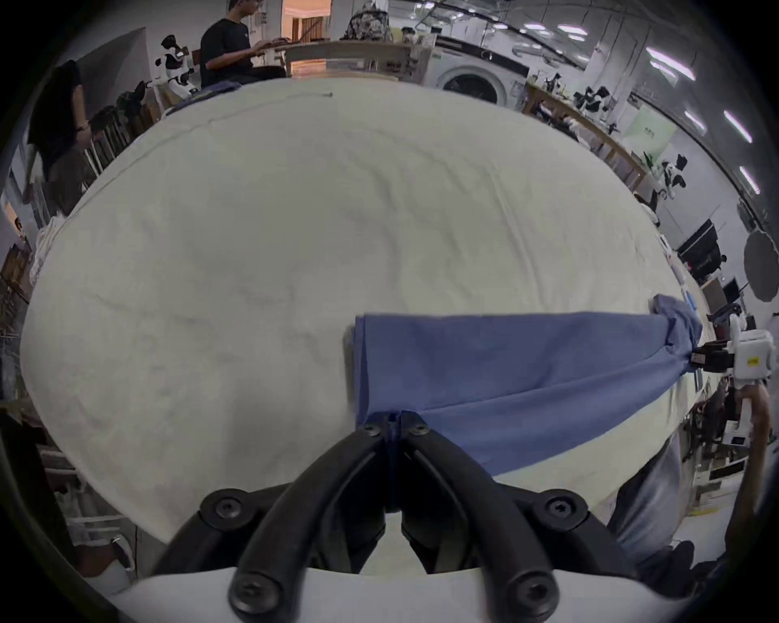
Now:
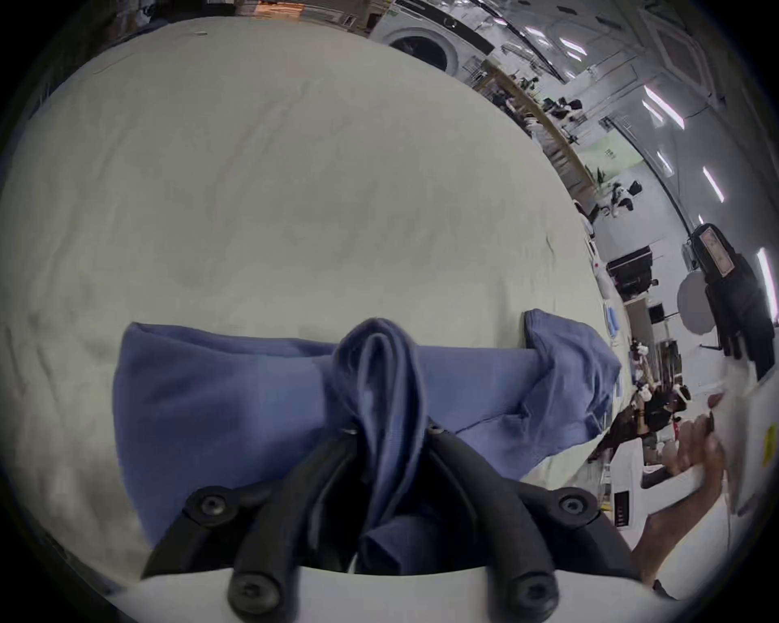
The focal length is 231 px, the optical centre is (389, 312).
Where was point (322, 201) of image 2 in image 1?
[554, 245]
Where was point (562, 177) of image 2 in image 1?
[616, 171]
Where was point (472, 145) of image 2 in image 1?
[575, 186]
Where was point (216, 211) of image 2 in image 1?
[521, 250]
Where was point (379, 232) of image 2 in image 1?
[577, 260]
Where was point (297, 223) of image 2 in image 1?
[552, 258]
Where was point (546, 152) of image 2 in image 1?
[593, 149]
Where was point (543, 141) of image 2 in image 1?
[587, 139]
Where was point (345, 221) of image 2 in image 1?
[566, 255]
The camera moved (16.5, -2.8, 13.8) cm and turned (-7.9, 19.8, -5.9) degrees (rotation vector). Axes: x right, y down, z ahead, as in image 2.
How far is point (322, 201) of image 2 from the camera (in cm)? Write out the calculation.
In image 1: (554, 245)
Lens distortion: too large to triangulate
Estimated depth ~ 13.4 cm
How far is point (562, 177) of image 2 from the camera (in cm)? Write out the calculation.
In image 1: (616, 171)
Lens distortion: too large to triangulate
Estimated depth ~ 323.0 cm
